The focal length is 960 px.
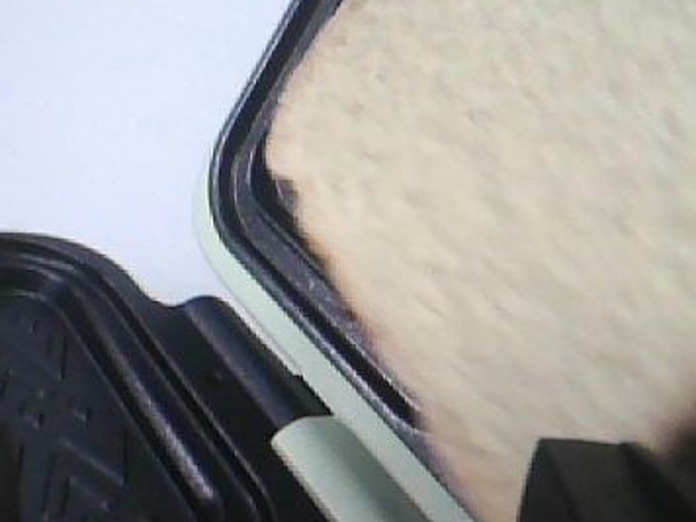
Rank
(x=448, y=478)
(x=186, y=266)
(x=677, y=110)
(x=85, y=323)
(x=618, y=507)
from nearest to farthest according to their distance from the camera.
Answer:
(x=618, y=507) < (x=677, y=110) < (x=448, y=478) < (x=85, y=323) < (x=186, y=266)

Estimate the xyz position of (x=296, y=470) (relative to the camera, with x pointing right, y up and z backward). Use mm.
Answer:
(-12, -47, -213)

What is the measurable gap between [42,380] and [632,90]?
5.38 inches

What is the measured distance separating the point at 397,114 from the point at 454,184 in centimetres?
2.4

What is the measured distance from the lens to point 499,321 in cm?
19.0

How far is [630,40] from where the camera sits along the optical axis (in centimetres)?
18.1

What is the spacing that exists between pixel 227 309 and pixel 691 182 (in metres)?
0.129

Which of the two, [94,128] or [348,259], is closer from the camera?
[348,259]

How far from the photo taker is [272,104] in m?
0.259

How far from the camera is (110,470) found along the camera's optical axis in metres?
0.196

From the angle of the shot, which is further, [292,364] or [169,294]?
[169,294]

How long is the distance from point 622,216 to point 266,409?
96mm

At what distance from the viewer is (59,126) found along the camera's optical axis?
1.421ft

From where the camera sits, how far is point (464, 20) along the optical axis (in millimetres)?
207

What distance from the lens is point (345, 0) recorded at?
0.243 meters

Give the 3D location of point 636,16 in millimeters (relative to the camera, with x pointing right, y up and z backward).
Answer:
(52, 44, -181)

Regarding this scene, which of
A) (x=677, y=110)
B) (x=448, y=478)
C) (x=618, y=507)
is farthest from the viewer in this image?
(x=448, y=478)

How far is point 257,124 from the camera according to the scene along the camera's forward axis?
0.264 metres

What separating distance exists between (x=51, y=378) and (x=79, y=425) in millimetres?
16

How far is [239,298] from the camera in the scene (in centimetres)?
25.9

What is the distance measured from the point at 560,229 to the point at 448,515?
0.068 meters

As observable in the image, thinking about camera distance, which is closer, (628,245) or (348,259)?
(628,245)

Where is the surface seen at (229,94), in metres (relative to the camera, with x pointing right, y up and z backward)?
(-0.045, 0.063, -0.360)
